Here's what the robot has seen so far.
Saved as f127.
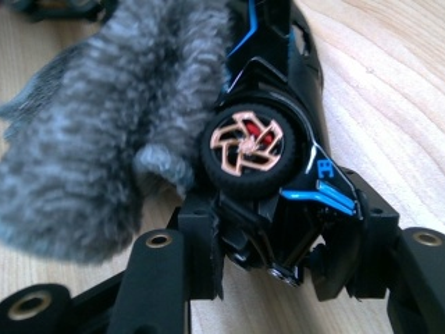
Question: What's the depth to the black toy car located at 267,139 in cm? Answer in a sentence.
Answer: The black toy car located at 267,139 has a depth from the camera of 7.8 centimeters.

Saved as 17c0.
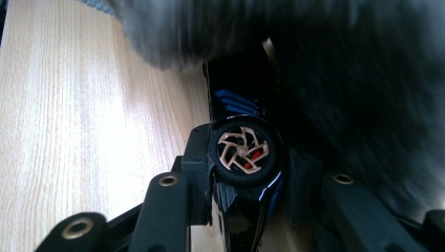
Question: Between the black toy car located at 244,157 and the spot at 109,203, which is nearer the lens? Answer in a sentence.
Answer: Comparing the spot at 109,203 and the black toy car located at 244,157, the smaller distance from the camera belongs to the black toy car located at 244,157.

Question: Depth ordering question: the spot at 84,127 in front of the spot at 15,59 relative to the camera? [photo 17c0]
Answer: yes

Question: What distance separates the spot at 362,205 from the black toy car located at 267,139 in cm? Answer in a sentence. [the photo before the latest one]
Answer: The straight-line distance between the spot at 362,205 and the black toy car located at 267,139 is 2.8 centimeters.

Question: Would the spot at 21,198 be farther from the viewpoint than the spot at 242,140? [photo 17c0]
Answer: yes

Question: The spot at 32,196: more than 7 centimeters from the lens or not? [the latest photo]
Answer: yes

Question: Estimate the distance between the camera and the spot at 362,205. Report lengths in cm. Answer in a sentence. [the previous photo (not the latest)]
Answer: The range from the camera to the spot at 362,205 is 7.0 centimeters.

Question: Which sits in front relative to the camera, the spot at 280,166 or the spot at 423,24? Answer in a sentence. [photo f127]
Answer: When the spot at 280,166 and the spot at 423,24 are compared by distance to the camera, the closer is the spot at 280,166.

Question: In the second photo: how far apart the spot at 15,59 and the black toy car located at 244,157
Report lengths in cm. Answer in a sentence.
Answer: The distance from the spot at 15,59 to the black toy car located at 244,157 is 19.6 centimeters.

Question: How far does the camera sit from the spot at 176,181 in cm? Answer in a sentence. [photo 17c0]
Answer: The distance from the camera to the spot at 176,181 is 6.8 centimeters.

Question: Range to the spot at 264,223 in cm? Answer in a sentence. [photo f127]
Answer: From the lens, the spot at 264,223 is about 7.4 centimeters away.

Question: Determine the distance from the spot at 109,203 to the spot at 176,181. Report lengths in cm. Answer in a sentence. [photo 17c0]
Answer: distance from the spot at 109,203 to the spot at 176,181 is roughly 8.0 centimeters

